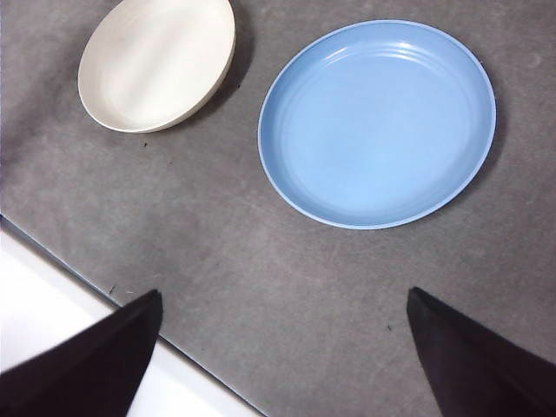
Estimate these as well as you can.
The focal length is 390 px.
Viewed in portrait after an anticlockwise quarter-turn, does the blue plate at pixel (378, 122) lie toward the bottom or top? Top.
For the slowest grab of the blue plate at pixel (378, 122), should the gripper parked at the left or right edge of the picture be used? Left.
